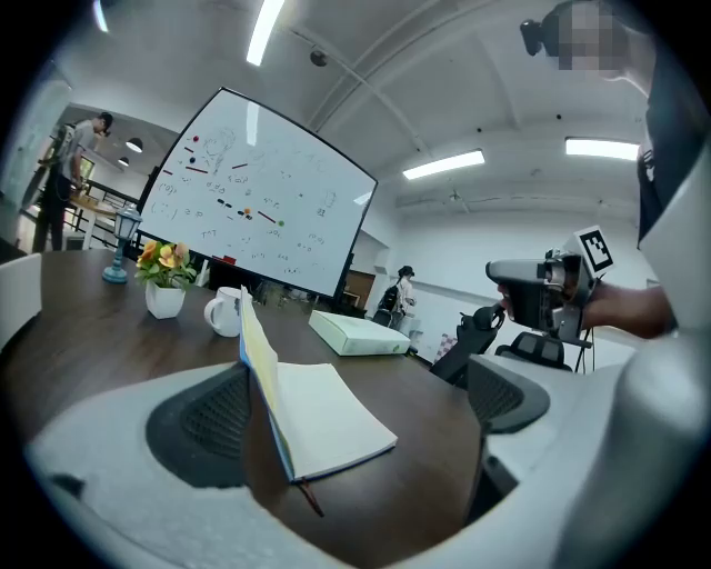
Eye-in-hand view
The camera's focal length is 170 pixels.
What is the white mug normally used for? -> Holding drinks
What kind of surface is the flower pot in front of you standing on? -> It is standing on a dark brown table.
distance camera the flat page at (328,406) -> 0.22 m.
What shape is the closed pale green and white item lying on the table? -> It is a flat rectangular box shape.
